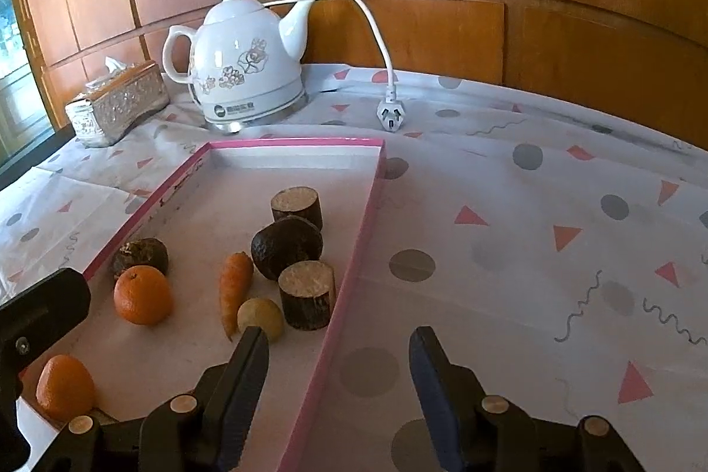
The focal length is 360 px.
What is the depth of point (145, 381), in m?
0.180
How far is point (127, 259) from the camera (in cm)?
22.8
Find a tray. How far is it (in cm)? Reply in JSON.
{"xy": [206, 211], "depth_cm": 30.3}
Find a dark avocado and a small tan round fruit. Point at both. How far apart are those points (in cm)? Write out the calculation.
Dark avocado: at (292, 239), depth ≈ 21.5 cm
Small tan round fruit: at (259, 311), depth ≈ 18.7 cm
Difference across the image ≈ 4.1 cm
Depth difference = 21.5 - 18.7 = 2.8 cm
Straight-line distance = √(difference across the image² + depth difference²) = √(4.1² + 2.8²) = 5.0 cm
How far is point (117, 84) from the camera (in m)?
0.496
